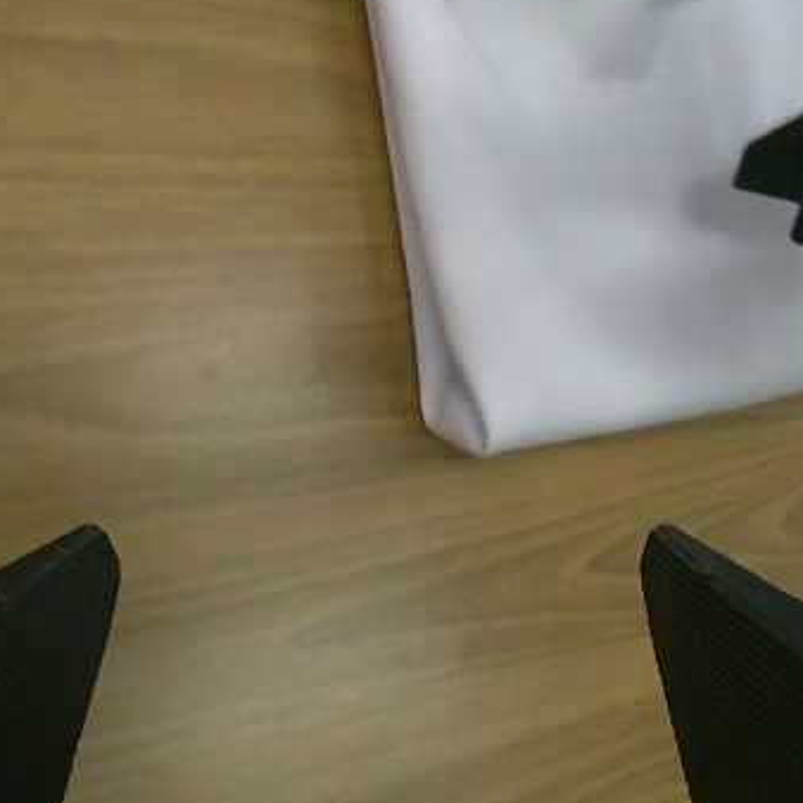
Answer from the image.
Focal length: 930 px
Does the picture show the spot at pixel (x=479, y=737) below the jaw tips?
Yes.

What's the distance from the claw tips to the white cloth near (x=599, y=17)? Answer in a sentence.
The white cloth near (x=599, y=17) is located 194 mm from the end effector's fingertips.

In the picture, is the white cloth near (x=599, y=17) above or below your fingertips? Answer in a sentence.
In the picture, the white cloth near (x=599, y=17) is above the fingertips.

